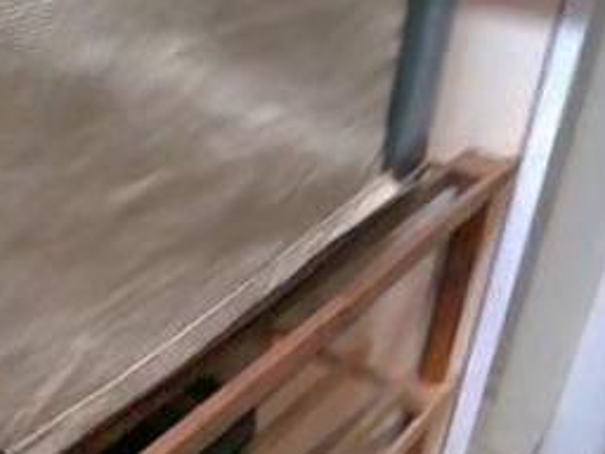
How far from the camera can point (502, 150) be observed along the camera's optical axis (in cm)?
66.3

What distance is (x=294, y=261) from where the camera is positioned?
1.369 ft

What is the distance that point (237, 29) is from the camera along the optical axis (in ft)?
1.050

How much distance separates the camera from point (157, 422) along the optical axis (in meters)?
0.363

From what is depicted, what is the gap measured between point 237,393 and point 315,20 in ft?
0.488

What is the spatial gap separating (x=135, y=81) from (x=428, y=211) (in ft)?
1.143

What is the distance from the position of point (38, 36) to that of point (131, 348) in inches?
4.72

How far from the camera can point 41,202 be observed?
25.9 cm

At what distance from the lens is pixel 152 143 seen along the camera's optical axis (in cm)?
29.6

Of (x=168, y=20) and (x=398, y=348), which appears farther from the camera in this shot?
(x=398, y=348)

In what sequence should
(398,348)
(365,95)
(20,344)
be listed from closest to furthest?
(20,344) → (365,95) → (398,348)

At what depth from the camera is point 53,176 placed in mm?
259

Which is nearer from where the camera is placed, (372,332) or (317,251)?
(317,251)

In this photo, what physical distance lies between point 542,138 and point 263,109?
344 mm

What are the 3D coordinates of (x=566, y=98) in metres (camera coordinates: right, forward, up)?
(0.170, 0.637, 0.082)

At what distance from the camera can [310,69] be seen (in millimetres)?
379

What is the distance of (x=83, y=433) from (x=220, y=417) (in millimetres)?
77

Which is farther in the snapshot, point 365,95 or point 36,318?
point 365,95

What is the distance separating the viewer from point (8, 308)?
260 mm

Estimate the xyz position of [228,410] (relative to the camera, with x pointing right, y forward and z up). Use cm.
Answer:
(-3.0, 37.6, -7.3)

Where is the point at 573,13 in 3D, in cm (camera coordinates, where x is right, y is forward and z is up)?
(16.8, 61.7, 13.2)

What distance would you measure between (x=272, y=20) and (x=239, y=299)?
0.362ft

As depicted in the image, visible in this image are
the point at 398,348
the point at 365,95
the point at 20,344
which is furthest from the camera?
the point at 398,348
